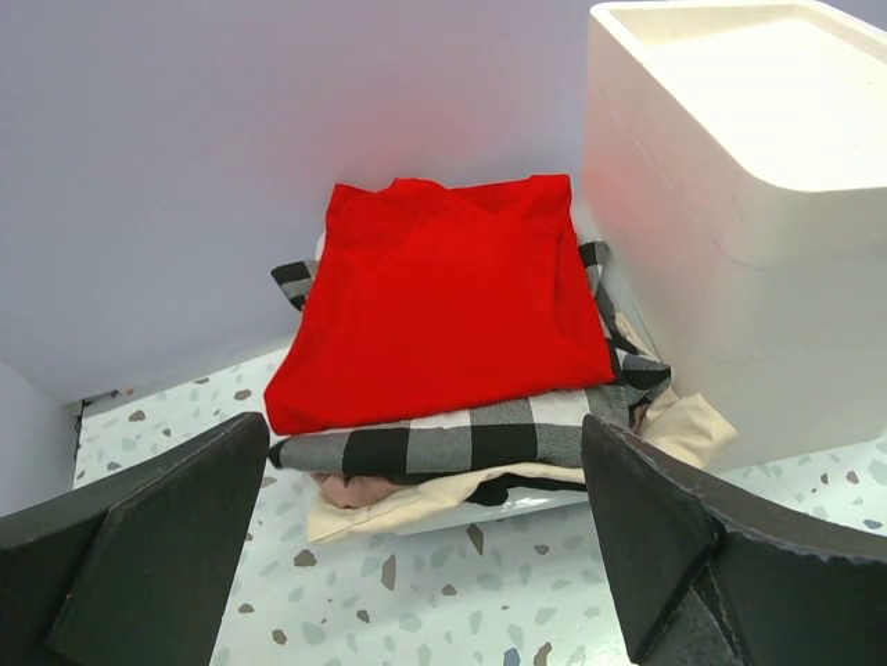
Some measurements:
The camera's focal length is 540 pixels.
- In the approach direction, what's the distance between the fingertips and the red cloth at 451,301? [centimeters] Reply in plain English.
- 24.1 cm ahead.
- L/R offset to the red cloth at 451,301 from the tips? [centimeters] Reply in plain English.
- Maybe 0.9 cm right.
